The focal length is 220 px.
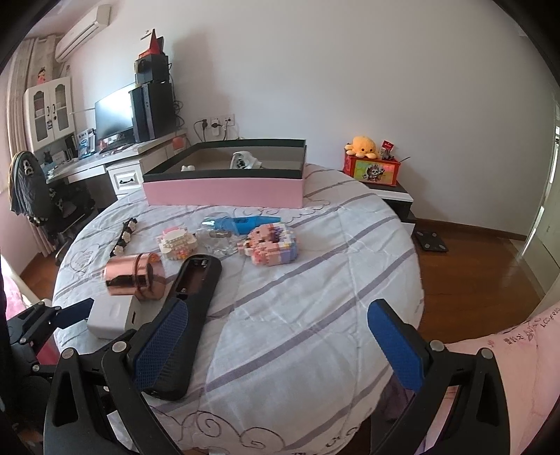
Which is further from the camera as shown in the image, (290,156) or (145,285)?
(290,156)

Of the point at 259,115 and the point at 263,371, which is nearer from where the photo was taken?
the point at 263,371

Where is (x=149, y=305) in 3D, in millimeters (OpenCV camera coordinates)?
(-119, 61, 172)

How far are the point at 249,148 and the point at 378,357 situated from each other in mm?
495

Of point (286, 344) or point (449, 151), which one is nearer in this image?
point (286, 344)

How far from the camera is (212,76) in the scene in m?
1.07

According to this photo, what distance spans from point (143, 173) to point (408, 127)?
5.460ft

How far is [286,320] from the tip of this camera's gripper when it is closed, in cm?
4.4

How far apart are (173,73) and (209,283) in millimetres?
1618

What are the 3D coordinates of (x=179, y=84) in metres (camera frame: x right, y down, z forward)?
(-0.668, -1.078, 1.100)

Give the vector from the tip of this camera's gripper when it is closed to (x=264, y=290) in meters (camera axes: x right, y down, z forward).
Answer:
(-0.011, 0.009, 0.060)

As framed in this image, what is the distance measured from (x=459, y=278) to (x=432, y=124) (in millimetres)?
1081

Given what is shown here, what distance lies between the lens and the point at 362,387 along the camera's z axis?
0.12 meters

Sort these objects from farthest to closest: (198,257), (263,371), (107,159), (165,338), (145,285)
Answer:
(107,159), (198,257), (145,285), (263,371), (165,338)

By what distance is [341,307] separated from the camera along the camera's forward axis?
0.17m

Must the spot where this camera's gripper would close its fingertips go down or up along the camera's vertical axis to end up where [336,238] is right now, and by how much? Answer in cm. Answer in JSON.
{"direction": "up", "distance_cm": 3.8}

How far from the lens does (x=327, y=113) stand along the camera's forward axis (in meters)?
1.16

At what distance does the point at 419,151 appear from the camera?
1183 millimetres

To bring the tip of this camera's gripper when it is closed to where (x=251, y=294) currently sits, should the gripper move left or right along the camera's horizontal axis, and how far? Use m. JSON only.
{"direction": "left", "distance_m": 0.023}

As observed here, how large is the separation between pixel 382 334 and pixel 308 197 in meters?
0.28

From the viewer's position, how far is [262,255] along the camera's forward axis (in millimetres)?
208

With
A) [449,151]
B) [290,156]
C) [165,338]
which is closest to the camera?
[165,338]

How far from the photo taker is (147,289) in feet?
0.53

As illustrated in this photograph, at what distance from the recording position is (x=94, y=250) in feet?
0.78

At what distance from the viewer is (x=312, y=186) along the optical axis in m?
0.38

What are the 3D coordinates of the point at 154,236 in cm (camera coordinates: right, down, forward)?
(-16.7, -0.4, 26.3)

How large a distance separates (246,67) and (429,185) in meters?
1.54
